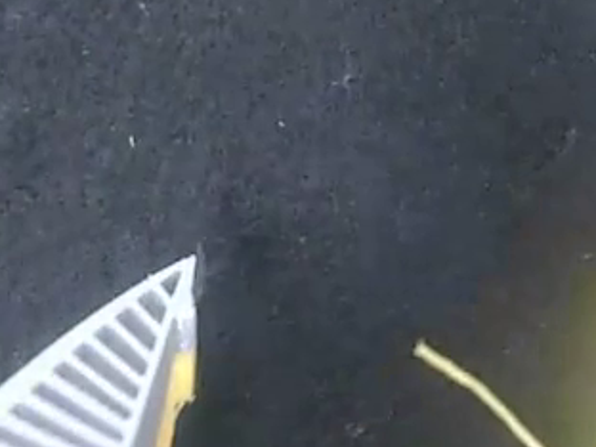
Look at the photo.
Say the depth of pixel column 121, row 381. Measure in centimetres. 10.8 centimetres
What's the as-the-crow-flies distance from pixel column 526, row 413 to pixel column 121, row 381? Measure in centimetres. 9.0 centimetres
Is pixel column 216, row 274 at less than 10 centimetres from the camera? no
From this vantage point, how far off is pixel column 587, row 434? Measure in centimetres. 17.0 centimetres
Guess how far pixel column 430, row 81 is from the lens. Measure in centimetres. 16.9 centimetres
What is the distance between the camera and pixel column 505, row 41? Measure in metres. 0.174 metres
